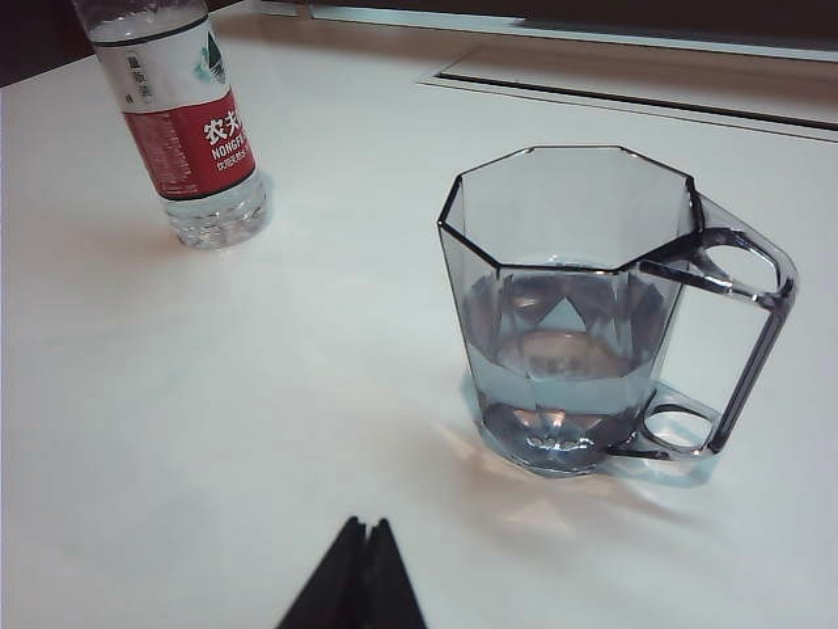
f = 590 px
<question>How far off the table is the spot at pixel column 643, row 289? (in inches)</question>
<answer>3.7</answer>
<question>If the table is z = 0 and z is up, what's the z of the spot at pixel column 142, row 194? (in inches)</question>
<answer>0.0</answer>
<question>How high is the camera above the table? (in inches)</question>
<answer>7.9</answer>
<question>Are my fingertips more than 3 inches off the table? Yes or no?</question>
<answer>Yes.</answer>
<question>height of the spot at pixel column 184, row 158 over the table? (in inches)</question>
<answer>2.4</answer>
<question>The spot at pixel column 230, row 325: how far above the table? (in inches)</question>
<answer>0.0</answer>
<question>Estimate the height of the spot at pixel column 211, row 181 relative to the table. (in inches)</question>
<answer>1.8</answer>
